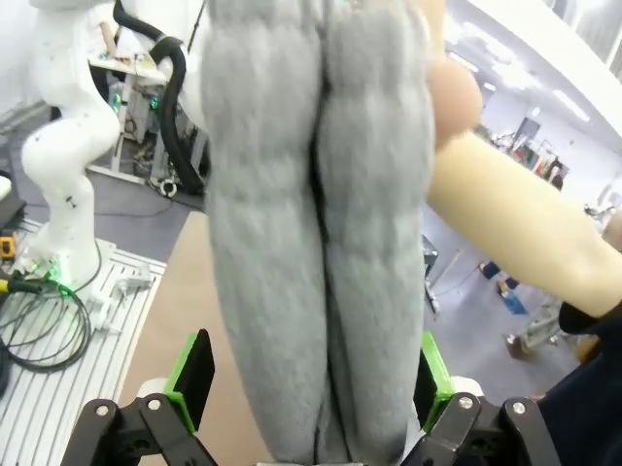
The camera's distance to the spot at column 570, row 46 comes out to 2.8 m.
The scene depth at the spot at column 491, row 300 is 3.0 m.
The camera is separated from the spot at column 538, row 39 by 3.1 m.
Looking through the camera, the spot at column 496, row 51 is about 4.6 m away.
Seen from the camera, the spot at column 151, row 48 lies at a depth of 0.3 m.
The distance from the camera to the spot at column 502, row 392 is 2.0 m.
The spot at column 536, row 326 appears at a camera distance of 2.3 m.
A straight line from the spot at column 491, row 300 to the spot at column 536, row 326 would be 0.7 m long.
